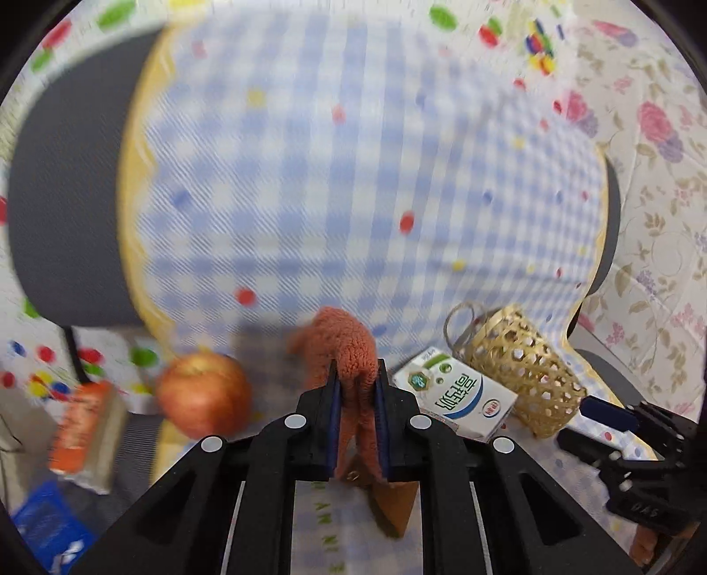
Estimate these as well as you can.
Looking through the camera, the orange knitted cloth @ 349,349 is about 4.4 in away.
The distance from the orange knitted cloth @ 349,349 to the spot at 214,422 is 5.4 in.
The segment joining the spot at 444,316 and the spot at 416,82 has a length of 8.4 in.
